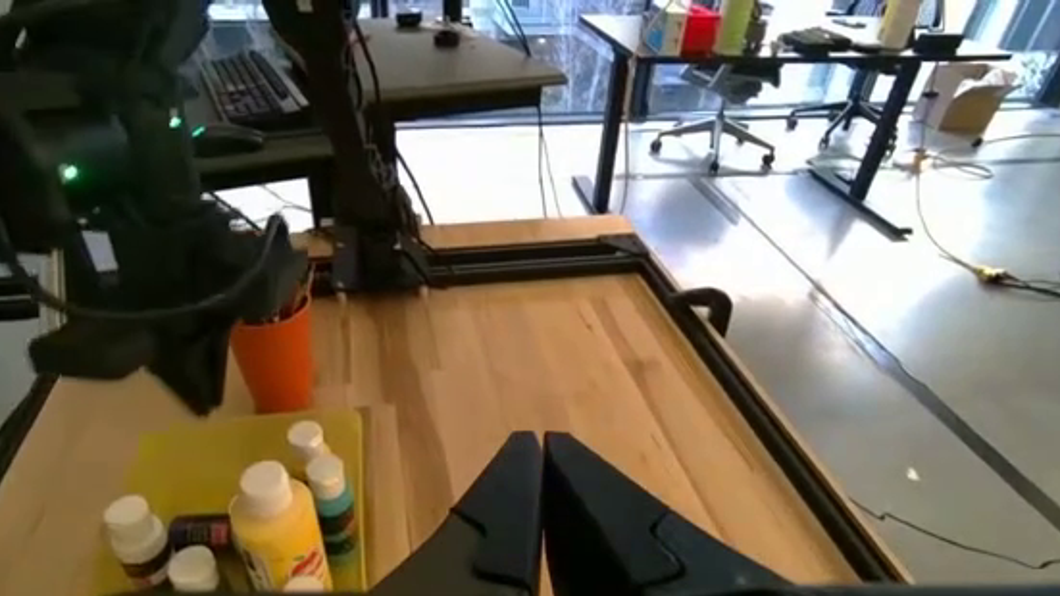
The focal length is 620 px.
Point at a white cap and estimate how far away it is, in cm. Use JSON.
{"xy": [193, 564], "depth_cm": 39.0}
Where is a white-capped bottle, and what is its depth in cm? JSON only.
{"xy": [141, 548], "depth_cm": 42.6}
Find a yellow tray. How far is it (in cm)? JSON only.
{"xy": [193, 460], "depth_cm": 52.7}
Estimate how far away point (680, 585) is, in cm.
5.7
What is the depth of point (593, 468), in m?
0.087
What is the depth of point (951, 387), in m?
2.026
